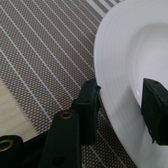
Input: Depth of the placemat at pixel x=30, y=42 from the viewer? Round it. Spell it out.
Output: Seventeen centimetres.
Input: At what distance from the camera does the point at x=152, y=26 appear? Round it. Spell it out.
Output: Sixteen centimetres.
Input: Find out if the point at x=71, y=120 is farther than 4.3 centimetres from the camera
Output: Yes.
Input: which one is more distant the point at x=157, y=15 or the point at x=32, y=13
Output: The point at x=32, y=13.
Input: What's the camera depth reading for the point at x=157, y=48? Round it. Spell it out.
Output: Seventeen centimetres.
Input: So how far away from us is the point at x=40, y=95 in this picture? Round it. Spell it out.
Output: Fourteen centimetres.
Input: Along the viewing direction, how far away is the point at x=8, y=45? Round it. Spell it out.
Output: Sixteen centimetres.
